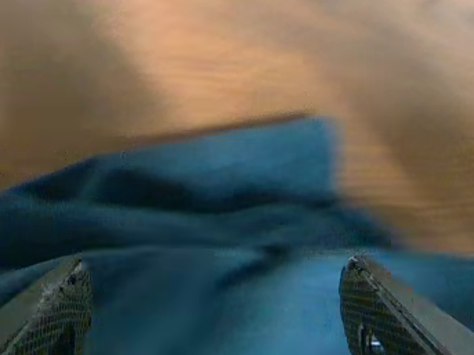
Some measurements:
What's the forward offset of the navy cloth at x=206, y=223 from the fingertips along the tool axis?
113 mm

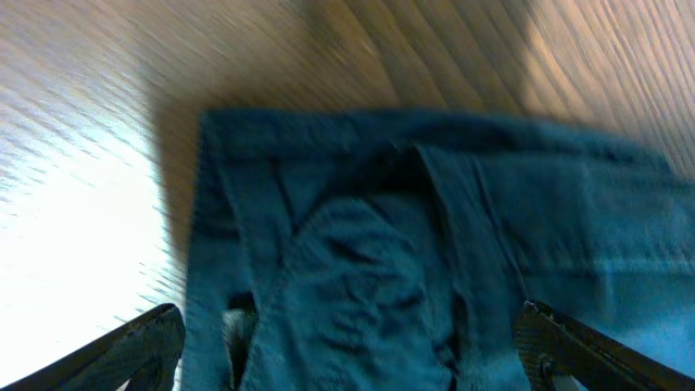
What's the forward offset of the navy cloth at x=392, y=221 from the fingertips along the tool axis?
60 mm

